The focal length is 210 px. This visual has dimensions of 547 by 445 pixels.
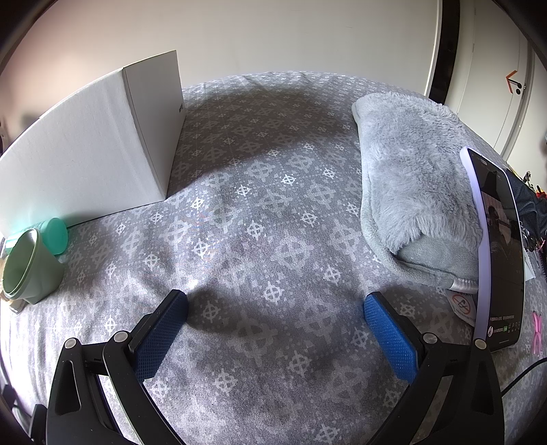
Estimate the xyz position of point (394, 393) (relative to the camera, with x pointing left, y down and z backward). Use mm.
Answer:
(-76, 103, -87)

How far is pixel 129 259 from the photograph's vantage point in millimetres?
151

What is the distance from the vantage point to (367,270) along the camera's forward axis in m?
0.138

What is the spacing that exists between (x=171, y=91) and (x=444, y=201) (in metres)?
0.325

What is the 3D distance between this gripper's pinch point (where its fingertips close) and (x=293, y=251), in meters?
0.033

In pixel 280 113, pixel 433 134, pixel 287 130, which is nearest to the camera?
pixel 433 134

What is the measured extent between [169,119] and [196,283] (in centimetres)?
20.7

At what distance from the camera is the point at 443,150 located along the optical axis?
130 mm

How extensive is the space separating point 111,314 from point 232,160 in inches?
7.56

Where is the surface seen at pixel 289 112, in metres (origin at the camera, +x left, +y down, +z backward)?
(-0.026, -0.188, -0.300)

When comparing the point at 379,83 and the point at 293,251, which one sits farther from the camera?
the point at 379,83

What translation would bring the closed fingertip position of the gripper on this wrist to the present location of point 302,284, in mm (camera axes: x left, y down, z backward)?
(-19, -1, -7)

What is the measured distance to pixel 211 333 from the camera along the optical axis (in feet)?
0.390

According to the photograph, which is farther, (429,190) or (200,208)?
(200,208)

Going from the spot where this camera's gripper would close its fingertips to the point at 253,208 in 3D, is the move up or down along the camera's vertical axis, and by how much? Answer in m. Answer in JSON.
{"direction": "up", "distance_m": 0.055}

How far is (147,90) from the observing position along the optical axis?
0.457 feet

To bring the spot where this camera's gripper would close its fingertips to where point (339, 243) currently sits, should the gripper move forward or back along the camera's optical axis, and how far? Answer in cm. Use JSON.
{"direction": "forward", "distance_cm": 2.4}

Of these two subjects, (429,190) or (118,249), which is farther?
(118,249)

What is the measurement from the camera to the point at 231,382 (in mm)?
100

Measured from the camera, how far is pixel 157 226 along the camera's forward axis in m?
0.172

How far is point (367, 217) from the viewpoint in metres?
0.141

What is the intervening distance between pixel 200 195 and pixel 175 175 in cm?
5.9

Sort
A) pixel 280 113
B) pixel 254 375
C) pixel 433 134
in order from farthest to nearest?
pixel 280 113 > pixel 433 134 > pixel 254 375

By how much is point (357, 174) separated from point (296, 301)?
15.4cm

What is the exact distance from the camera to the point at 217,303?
0.131 m

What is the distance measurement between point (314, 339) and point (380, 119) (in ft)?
0.735

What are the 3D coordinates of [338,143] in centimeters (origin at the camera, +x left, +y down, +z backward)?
(-8.4, -11.1, -24.6)
